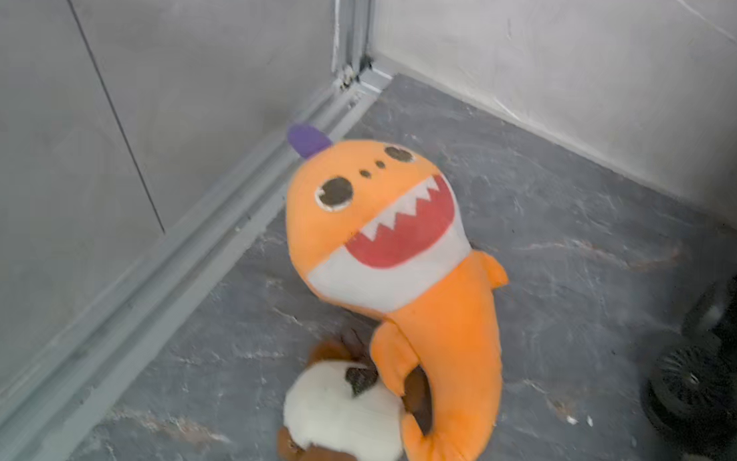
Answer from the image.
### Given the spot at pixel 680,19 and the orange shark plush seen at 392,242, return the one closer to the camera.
orange shark plush seen at 392,242

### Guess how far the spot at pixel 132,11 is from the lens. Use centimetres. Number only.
30.9

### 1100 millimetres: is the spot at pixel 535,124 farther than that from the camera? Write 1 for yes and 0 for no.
0

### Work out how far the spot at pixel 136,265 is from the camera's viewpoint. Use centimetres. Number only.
39.1

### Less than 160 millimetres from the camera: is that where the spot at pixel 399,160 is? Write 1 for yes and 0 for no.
0

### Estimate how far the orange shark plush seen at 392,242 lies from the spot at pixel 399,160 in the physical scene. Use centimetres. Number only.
5.8

